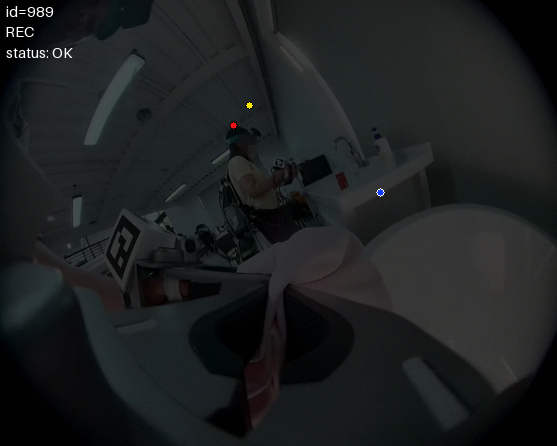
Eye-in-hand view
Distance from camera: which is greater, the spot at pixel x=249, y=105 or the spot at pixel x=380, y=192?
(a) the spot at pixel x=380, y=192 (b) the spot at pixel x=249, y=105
b
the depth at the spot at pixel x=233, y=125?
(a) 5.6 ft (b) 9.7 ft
b
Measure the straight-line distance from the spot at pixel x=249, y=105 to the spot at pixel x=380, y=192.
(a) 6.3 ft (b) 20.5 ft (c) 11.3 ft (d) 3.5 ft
c
